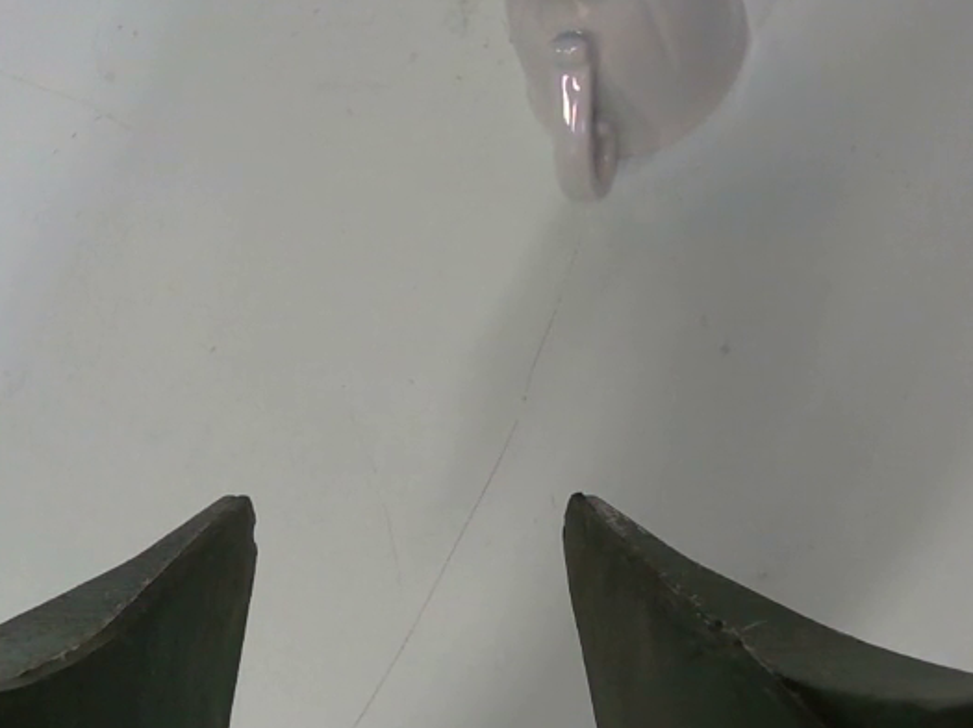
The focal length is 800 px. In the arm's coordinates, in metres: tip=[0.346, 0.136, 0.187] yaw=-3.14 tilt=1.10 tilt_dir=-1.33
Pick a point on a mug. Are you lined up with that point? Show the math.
Mug: pixel (632, 43)
Where the gripper would land if lowered vertically: (598, 532)
Error right in the picture ≈ 0.030 m
Error up in the picture ≈ 0.155 m
Picture right, in the arm's axes = (cos(yaw), sin(yaw)) = (cos(-3.14), sin(-3.14)) = (-1.000, -0.002)
Picture up, in the arm's axes = (-sin(yaw), cos(yaw)) = (0.002, -1.000)
Move = error right · picture right + error up · picture up = 0.030 · (-1.000, -0.002) + 0.155 · (0.002, -1.000) = (-0.030, -0.155) m
New position = tip + move = (0.346, 0.136) + (-0.030, -0.155) = (0.316, -0.019) m
Length of the move = √((-0.030)² + (-0.155)²) = 0.158 m
Lined up (within 0.02 m)? 0.158 ≥ 0.02, so no
